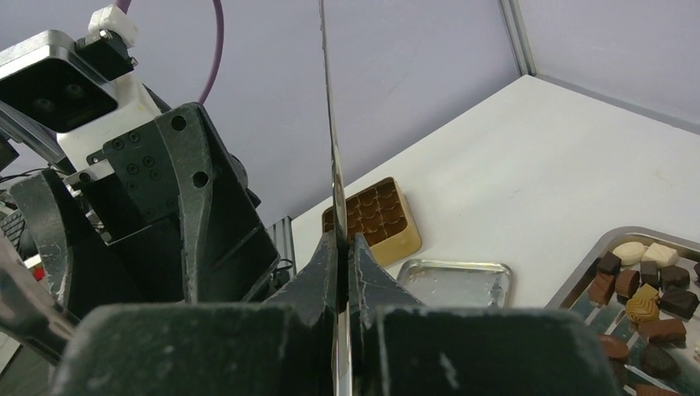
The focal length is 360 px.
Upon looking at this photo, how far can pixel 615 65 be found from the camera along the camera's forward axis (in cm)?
62.4

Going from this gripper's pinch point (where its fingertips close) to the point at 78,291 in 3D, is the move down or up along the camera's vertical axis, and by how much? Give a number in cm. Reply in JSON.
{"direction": "down", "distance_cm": 2.7}

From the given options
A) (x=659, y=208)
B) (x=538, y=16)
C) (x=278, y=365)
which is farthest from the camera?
(x=538, y=16)

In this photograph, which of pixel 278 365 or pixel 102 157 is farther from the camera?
pixel 102 157

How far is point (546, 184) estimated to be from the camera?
600 mm

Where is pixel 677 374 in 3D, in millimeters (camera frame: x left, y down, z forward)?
(-322, 172, 348)

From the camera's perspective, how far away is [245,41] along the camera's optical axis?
2.442 feet

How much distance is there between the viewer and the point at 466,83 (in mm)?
891

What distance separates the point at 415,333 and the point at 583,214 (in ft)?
1.971

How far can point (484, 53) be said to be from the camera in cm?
85.8

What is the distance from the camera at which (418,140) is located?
3.087 feet

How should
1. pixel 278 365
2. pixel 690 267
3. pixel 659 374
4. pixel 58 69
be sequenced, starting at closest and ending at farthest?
pixel 278 365 → pixel 58 69 → pixel 659 374 → pixel 690 267

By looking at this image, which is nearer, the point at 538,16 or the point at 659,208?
the point at 659,208

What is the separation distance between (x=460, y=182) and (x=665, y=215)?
32.3 cm

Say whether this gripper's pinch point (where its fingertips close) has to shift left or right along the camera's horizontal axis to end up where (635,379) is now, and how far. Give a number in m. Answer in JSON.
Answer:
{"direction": "right", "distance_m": 0.296}

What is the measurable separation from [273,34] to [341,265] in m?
0.751

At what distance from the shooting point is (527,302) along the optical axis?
0.477 meters

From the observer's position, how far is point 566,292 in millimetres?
450

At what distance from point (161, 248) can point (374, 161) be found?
77.8 centimetres

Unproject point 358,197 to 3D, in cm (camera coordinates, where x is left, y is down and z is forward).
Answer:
(-2.2, -0.4, 77.1)

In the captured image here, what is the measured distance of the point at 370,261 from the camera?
0.355ft

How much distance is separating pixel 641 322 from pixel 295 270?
1.974ft

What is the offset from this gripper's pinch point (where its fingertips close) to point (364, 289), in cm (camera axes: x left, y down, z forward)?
(-0.6, 0.5, -6.3)

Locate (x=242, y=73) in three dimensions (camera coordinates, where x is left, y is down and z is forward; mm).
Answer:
(231, -275, 774)

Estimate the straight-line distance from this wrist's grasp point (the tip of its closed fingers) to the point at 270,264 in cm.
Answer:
7.3

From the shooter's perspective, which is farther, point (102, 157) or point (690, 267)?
point (690, 267)

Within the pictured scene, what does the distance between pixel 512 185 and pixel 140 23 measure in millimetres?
770
